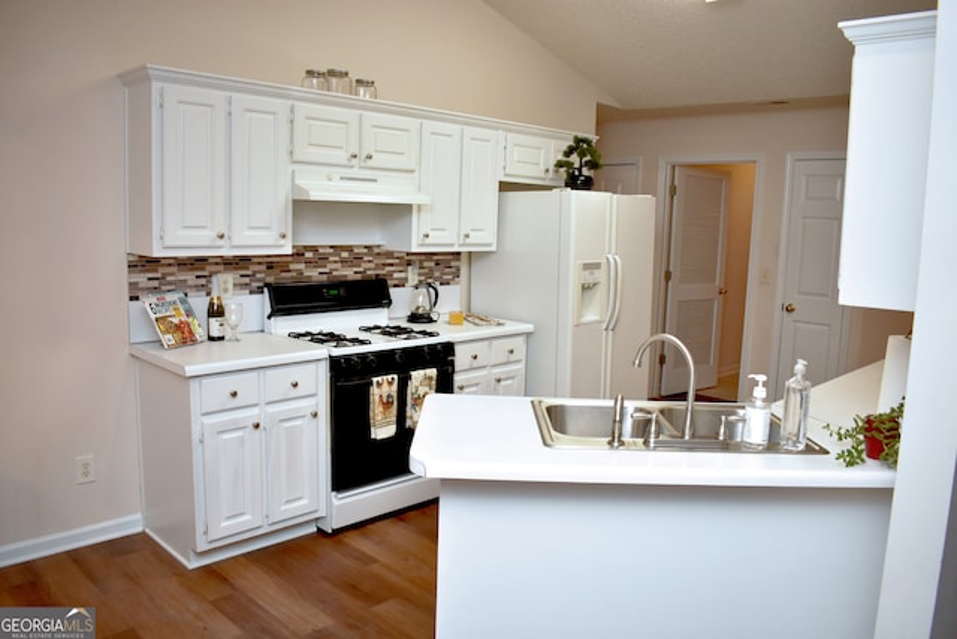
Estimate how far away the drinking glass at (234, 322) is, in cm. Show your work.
Opposite edges: (233, 298), (233, 340)
Physical span ≈ 20.6 cm
Apparent span = 340 - 298 = 42 px
Focal length ≈ 780 px
Depth = focal length · physical span / apparent span = 780 · 20.6 / 42 = 382.6 cm
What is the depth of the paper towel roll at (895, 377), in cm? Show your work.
Opposite edges: (899, 335), (888, 410)
Physical span ≈ 24.3 cm
Apparent span = √((899 - 888)² + (410 - 335)²) = 76 px
Depth = focal length · physical span / apparent span = 780 · 24.3 / 76 = 249.4 cm
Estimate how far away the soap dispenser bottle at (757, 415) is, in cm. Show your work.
Opposite edges: (759, 373), (755, 448)
Physical span ≈ 22.5 cm
Apparent span = √((759 - 755)² + (448 - 373)²) = 75 px
Depth = focal length · physical span / apparent span = 780 · 22.5 / 75 = 234.0 cm
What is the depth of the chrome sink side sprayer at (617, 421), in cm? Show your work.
Opposite edges: (617, 394), (616, 448)
Physical span ≈ 15.8 cm
Apparent span = √((617 - 616)² + (448 - 394)²) = 54 px
Depth = focal length · physical span / apparent span = 780 · 15.8 / 54 = 228.2 cm
